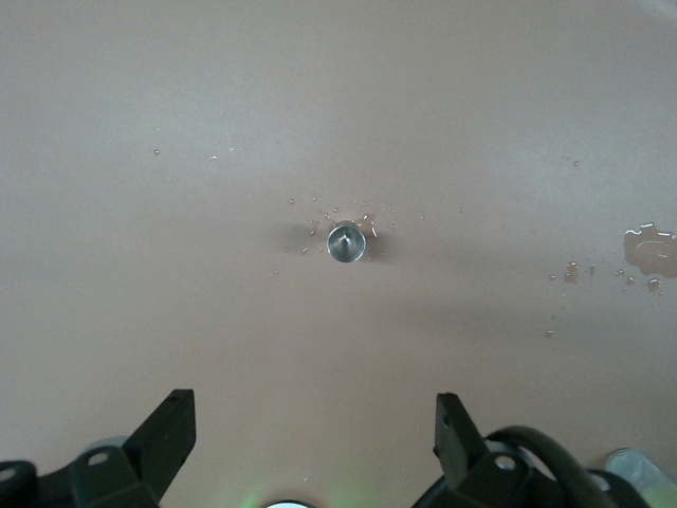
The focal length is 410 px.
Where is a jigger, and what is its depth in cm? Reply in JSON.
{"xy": [345, 242], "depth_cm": 62.4}
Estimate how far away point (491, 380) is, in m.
0.668
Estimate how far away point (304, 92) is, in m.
0.594
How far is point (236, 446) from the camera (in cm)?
69.7
